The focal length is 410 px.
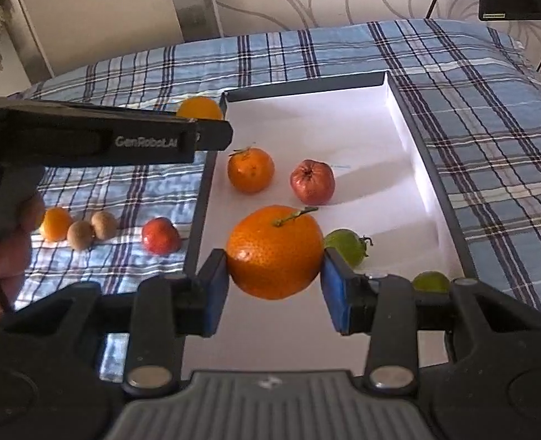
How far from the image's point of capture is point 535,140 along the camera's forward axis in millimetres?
338

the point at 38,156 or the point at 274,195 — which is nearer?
the point at 38,156

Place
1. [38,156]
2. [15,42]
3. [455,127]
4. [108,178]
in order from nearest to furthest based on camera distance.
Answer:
[38,156] < [455,127] < [108,178] < [15,42]

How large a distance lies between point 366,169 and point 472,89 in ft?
0.611

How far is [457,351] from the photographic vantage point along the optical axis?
2.96 inches

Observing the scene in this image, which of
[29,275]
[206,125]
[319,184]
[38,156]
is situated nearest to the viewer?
[38,156]

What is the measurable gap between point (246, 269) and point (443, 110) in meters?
0.340

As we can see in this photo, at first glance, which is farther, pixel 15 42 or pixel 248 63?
pixel 15 42

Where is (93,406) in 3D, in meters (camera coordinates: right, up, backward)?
(-0.025, -0.028, -0.051)

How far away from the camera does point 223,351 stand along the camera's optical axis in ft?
0.829

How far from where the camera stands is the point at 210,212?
32.5cm

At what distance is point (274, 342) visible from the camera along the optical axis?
0.252 metres

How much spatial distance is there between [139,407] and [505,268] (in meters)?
0.267

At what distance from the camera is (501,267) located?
252mm

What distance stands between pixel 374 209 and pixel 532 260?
0.422 feet

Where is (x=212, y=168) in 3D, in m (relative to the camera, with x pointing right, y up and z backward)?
(-0.048, 0.042, -0.339)

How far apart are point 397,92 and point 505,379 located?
349 millimetres

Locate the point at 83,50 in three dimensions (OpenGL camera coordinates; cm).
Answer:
(-33.9, 29.3, -64.1)

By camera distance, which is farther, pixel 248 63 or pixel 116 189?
pixel 248 63

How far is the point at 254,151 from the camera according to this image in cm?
33.6

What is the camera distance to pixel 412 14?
63.3cm

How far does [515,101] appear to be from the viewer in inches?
14.90

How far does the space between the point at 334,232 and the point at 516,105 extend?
10.76 inches
